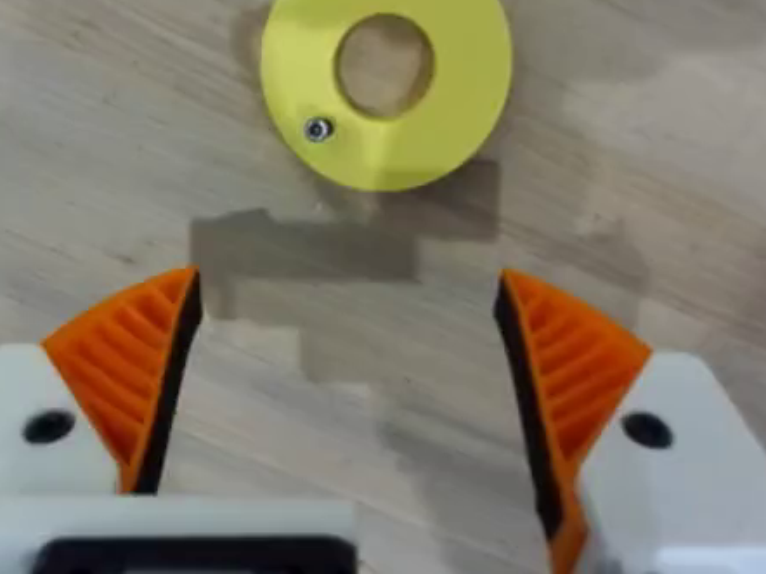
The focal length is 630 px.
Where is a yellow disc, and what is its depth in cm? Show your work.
Position in the image: (371, 151)
Edge pixels: (262, 70), (510, 70)
Apparent size = 510 - 262 = 248 px
True size ≈ 8.9 cm
Depth = focal length × true size / apparent size = 630 × 8.9 / 248 = 22.6 cm
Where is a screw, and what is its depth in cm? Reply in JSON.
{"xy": [318, 125], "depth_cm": 23.6}
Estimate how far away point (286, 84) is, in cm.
23.3
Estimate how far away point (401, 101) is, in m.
0.245
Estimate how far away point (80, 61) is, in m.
0.250
